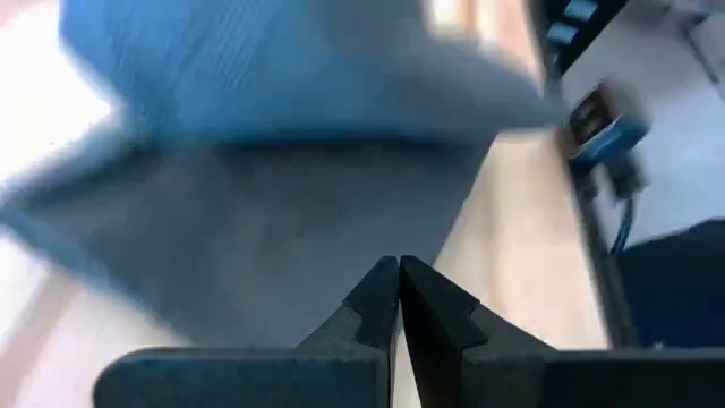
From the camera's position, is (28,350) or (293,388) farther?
(28,350)

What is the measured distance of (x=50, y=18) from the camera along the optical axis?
0.251m

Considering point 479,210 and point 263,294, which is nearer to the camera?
point 263,294

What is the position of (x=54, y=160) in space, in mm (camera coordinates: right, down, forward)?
(-168, -26, 196)

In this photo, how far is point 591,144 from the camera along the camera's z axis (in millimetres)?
258

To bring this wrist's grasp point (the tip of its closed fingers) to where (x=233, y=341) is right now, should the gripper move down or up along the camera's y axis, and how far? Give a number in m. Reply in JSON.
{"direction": "down", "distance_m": 0.043}

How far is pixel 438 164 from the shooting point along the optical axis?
245mm

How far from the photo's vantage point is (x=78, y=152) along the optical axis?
20.0 cm

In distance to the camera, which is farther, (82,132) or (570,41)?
(570,41)

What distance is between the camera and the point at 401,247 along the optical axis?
212 millimetres

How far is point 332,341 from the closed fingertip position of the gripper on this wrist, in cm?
5.2

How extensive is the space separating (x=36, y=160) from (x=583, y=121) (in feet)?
1.144

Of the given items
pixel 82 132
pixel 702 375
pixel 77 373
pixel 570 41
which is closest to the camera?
pixel 702 375

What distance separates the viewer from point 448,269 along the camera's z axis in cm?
22.1

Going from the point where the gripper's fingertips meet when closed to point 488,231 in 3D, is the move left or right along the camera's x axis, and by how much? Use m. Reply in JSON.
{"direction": "right", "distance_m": 0.072}

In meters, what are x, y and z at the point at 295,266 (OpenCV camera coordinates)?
(-0.037, 0.031, 0.193)

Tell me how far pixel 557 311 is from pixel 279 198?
18.1 centimetres

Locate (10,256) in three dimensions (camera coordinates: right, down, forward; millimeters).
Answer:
(-165, 23, 169)

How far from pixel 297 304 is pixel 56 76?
211 millimetres

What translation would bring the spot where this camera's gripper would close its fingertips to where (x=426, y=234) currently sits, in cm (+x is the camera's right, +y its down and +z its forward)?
(2.6, -0.4, 11.0)

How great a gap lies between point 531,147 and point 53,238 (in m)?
0.317

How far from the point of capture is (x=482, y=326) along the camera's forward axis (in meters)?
0.065

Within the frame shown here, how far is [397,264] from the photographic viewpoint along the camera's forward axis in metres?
0.099

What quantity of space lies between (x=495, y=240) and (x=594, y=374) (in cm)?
21.5

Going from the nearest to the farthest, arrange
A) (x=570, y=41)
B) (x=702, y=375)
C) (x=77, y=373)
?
(x=702, y=375) → (x=77, y=373) → (x=570, y=41)

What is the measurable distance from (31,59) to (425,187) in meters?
0.262

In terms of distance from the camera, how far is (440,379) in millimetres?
69
